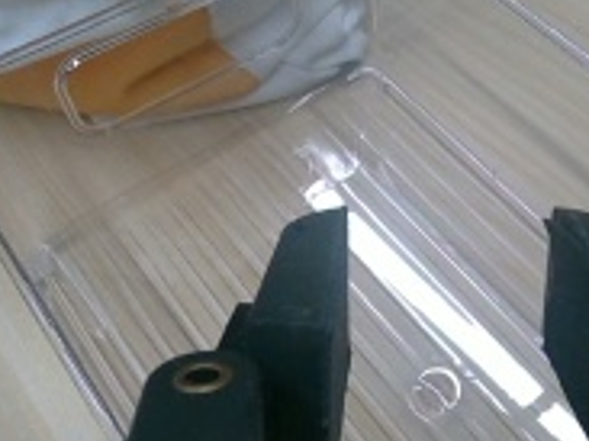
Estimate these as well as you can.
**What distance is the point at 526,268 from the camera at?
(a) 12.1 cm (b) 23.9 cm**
b

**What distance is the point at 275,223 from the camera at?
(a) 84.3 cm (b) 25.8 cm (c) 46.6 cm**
b

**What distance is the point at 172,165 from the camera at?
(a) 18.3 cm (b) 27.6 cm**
b

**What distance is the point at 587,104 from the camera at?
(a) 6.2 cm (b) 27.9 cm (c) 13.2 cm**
b

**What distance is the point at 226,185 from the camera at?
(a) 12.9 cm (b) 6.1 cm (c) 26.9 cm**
c

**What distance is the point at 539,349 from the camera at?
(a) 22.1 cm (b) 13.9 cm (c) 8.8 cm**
a

